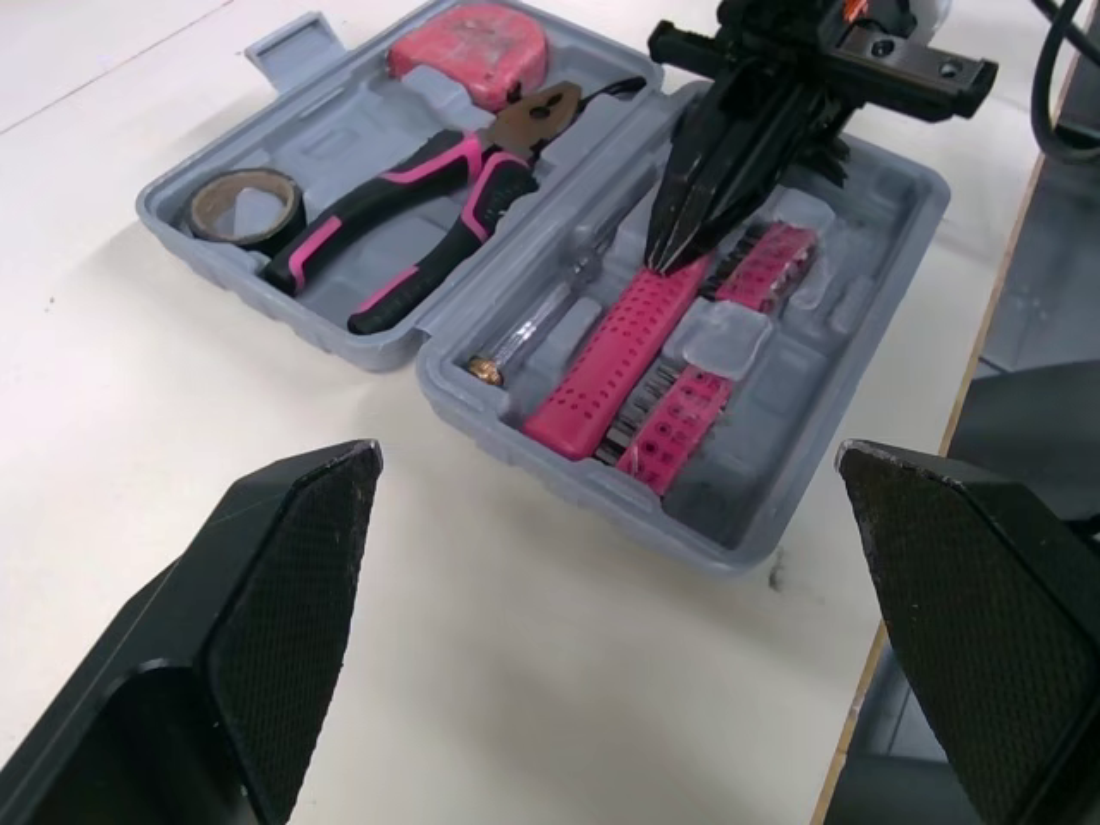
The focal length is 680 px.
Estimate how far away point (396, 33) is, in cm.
30.8
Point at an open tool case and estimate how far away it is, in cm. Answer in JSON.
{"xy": [808, 464], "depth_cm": 20.0}
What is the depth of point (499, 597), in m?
0.189
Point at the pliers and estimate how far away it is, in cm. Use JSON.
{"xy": [451, 256], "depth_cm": 24.1}
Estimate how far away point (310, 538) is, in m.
0.076
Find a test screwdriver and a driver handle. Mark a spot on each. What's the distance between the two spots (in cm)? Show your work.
Test screwdriver: pixel (540, 318), depth ≈ 23.2 cm
Driver handle: pixel (611, 353), depth ≈ 21.9 cm
Offset across the image ≈ 2.6 cm
Depth offset = 23.2 - 21.9 = 1.3 cm
Total distance = sqrt(offset across the image^2 + depth offset^2) = sqrt(2.6^2 + 1.3^2) = 2.9 cm
